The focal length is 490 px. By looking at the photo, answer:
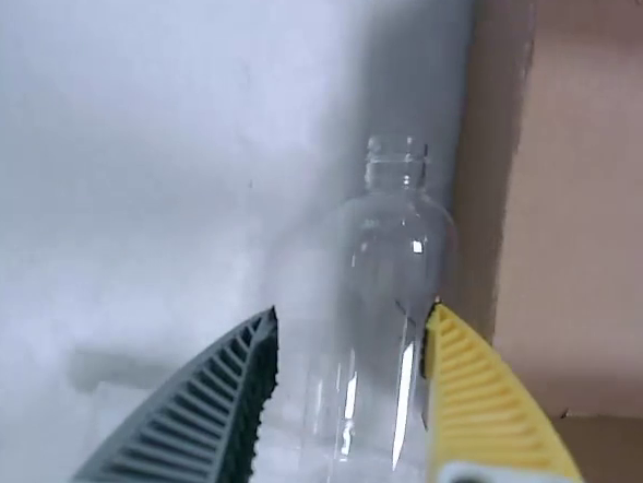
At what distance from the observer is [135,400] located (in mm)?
170

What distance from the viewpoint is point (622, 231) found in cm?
16.7

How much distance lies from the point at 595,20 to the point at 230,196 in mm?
130

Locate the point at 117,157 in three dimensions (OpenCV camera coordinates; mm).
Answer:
(-66, -27, 161)

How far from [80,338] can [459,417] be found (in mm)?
131

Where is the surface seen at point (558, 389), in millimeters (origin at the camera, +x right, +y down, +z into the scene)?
(83, 52, 173)

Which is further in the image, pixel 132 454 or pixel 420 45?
pixel 420 45

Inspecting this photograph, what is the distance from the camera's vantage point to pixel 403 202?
16.5cm

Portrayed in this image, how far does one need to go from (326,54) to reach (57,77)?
0.086 meters

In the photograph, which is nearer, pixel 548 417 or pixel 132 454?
pixel 132 454

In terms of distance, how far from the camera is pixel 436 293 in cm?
16.9

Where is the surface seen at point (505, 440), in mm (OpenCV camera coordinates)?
(32, 35, 85)

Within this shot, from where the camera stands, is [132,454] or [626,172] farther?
[626,172]

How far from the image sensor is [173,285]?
0.166m

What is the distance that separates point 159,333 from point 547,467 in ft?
0.419

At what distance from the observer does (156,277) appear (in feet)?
0.543

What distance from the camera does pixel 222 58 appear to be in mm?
158

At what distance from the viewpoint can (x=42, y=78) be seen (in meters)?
0.157

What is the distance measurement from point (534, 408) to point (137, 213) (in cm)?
12.9

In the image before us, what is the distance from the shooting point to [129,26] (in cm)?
15.6

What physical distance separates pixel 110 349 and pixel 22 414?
0.039 metres
